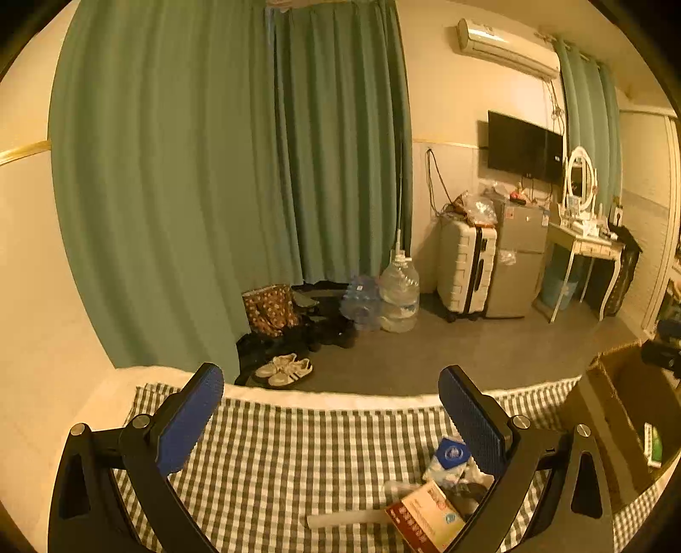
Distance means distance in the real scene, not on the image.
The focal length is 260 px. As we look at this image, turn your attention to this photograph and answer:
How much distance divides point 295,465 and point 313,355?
1075 millimetres

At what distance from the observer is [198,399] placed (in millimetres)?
84

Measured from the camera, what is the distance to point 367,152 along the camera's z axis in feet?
5.284

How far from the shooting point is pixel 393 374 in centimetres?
125.3

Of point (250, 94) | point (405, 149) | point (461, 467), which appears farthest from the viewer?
point (405, 149)

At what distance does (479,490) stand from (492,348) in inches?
53.69

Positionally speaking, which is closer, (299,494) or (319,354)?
(299,494)

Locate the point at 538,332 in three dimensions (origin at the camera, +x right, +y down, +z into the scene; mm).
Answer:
(1457, 289, 1388)

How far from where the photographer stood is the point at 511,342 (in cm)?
135.6

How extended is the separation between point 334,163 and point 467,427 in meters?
1.882

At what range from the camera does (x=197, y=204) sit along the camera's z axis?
884 mm

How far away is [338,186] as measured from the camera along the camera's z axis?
69.78 inches

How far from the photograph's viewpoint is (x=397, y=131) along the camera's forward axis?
4.953ft

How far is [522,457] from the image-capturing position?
0.047 metres

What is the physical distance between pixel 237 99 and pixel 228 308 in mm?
1108

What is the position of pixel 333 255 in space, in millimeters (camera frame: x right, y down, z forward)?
(26, -278, 1990)

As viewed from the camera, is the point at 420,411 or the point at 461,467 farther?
the point at 420,411

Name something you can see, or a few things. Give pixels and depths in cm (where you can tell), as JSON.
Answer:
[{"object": "green curtain", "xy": [213, 170], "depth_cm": 97.0}, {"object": "blue-labelled packet", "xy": [449, 457], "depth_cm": 28.1}, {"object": "cardboard box", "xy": [617, 421]}, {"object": "white stick", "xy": [345, 519]}]
